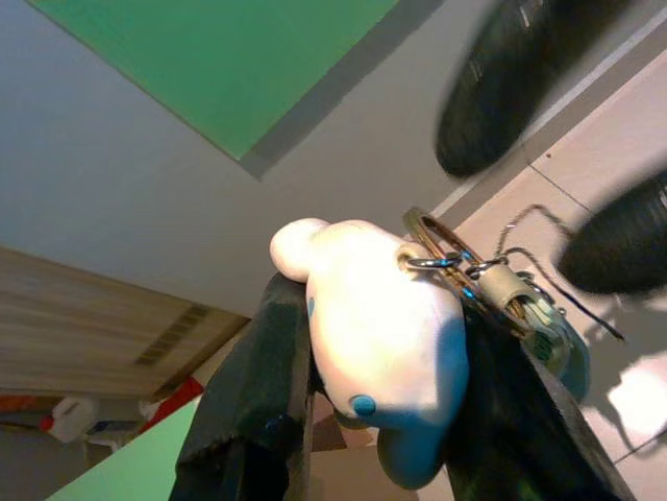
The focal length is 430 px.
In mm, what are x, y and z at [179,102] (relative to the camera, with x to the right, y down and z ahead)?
(-193, -186, 517)

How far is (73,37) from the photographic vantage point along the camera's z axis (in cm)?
43.2

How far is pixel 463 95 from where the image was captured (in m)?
0.089

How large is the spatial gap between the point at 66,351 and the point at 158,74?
731 mm

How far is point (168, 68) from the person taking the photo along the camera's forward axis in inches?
18.98

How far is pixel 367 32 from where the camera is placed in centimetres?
57.5

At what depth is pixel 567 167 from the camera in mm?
933

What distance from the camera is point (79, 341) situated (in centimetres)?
93.1

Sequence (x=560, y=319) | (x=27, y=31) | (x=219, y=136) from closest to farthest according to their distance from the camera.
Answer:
1. (x=560, y=319)
2. (x=27, y=31)
3. (x=219, y=136)

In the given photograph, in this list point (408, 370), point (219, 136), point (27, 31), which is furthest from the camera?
point (219, 136)

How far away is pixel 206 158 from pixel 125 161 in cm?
10.6

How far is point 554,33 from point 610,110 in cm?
103.9

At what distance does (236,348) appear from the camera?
0.229 feet

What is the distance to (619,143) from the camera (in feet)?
2.913

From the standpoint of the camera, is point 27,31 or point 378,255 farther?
point 27,31

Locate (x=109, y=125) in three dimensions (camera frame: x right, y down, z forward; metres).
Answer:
(-0.276, -0.156, 0.511)

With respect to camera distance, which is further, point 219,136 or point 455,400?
point 219,136

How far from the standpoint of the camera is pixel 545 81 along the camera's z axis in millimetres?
88

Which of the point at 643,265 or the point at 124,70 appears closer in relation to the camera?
the point at 643,265

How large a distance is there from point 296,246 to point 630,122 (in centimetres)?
105.8

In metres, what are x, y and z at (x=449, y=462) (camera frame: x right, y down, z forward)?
(0.018, 0.033, 0.068)

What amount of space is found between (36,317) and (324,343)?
984 mm

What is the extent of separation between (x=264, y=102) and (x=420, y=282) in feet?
1.802
